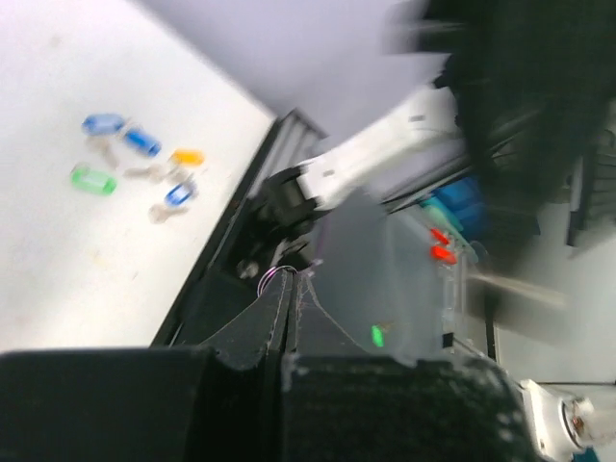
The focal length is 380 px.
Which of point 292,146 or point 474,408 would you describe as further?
point 292,146

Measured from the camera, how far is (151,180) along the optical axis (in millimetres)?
522

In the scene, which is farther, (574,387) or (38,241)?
(574,387)

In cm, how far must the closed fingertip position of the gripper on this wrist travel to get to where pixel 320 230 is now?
54.9

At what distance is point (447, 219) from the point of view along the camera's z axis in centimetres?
100.9

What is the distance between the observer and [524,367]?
2.168 metres

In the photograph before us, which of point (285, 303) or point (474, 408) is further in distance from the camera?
point (285, 303)

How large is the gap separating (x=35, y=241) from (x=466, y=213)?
38.89 inches

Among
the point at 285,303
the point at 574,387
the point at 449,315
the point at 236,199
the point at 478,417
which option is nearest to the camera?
the point at 478,417

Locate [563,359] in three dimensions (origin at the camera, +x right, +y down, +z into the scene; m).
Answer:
(1.396, 0.673, 2.027)

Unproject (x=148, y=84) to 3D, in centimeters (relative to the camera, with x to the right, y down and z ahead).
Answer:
(-24.4, -23.4, 58.2)

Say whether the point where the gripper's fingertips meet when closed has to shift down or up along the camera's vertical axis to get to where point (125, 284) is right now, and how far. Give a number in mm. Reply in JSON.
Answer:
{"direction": "down", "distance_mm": 41}

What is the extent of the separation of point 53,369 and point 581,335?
2.547 meters

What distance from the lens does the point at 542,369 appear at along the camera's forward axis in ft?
6.849

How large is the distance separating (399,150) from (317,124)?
0.394 meters

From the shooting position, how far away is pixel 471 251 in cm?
101.7

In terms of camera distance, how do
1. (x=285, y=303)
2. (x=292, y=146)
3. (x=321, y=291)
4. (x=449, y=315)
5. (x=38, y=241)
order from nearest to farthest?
(x=285, y=303), (x=38, y=241), (x=321, y=291), (x=292, y=146), (x=449, y=315)

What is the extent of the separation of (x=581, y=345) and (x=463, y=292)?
1597mm

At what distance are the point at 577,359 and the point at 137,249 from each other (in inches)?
91.05

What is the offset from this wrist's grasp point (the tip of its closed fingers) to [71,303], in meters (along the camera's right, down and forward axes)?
(-0.249, 0.057, 0.258)

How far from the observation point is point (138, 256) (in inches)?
18.54

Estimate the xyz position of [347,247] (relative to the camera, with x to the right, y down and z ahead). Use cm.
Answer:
(8.0, 2.4, 72.4)

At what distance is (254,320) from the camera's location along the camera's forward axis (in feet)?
0.307

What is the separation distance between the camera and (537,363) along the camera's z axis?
2122 mm

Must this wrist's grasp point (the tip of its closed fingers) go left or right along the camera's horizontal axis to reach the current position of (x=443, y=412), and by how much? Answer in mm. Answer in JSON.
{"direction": "right", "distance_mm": 16}

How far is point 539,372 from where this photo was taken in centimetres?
208.5

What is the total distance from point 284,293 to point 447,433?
8.8 centimetres
